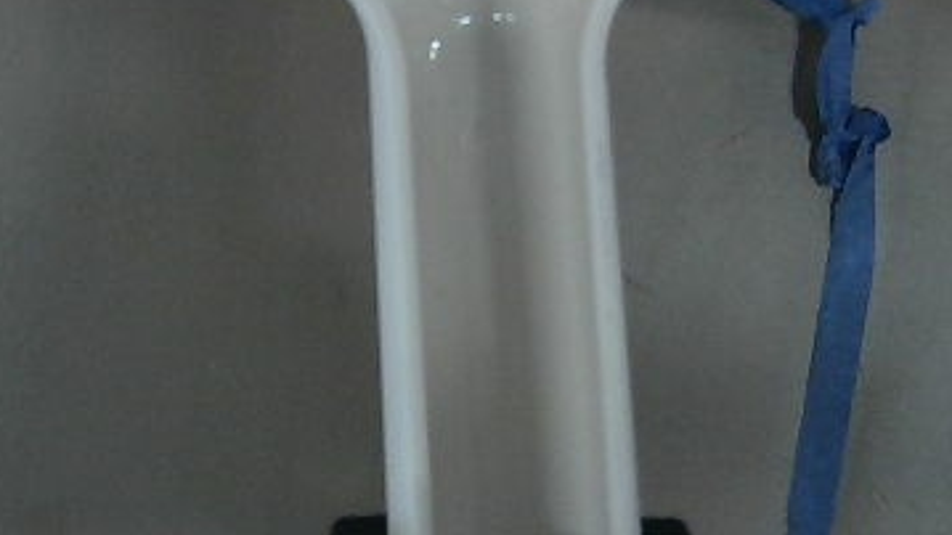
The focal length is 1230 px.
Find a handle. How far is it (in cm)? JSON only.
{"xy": [515, 515], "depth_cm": 15.3}
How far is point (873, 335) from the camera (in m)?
0.256
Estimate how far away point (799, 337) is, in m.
0.256
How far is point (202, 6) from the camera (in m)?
0.253
